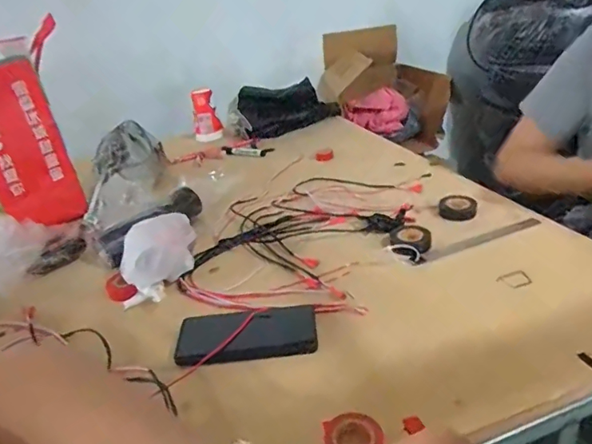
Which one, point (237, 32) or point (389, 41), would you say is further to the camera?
point (389, 41)

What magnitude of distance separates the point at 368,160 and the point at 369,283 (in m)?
0.515

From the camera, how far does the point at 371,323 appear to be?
595 millimetres

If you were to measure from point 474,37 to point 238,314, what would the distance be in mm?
1854

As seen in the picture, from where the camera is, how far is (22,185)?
35.79 inches

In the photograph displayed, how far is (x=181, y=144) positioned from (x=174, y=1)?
0.434 metres

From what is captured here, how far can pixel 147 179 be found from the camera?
1028mm

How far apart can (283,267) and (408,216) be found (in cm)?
22.1

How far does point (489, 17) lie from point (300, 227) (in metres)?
1.630

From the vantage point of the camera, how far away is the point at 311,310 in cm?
61.9

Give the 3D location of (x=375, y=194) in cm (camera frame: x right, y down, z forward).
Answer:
(15.0, -5.2, 91.1)

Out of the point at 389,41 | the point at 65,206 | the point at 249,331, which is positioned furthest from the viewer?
the point at 389,41

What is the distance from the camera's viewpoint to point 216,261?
770 millimetres

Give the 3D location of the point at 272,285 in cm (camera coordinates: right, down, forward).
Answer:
(-3.3, 9.0, 68.7)

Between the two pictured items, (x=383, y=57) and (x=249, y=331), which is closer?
(x=249, y=331)

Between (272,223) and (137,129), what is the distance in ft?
1.589

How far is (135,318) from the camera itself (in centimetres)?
66.9

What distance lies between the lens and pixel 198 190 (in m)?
0.976

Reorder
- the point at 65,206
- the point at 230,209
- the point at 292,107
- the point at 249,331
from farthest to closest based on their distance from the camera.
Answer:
the point at 292,107, the point at 65,206, the point at 230,209, the point at 249,331

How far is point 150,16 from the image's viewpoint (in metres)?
1.012

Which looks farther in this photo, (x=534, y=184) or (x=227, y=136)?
(x=227, y=136)

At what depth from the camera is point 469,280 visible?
0.641m

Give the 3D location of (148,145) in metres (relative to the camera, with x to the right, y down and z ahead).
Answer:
(-0.355, -0.184, 1.150)
